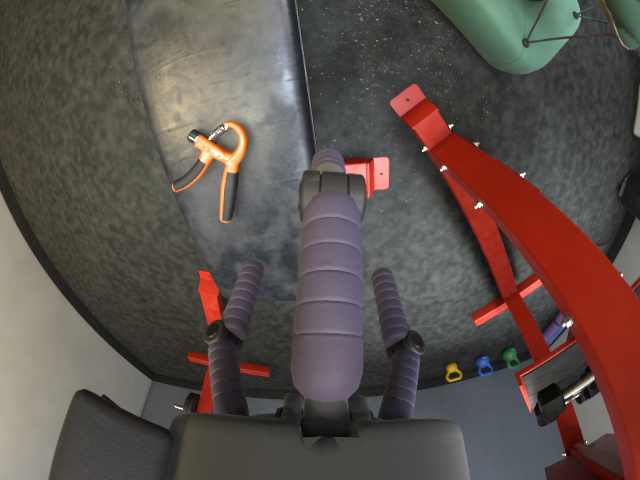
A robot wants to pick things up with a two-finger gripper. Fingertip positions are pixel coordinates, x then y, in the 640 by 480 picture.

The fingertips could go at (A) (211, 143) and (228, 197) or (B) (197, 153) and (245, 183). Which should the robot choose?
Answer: B

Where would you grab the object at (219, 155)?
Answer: [[195, 153], [246, 181]]

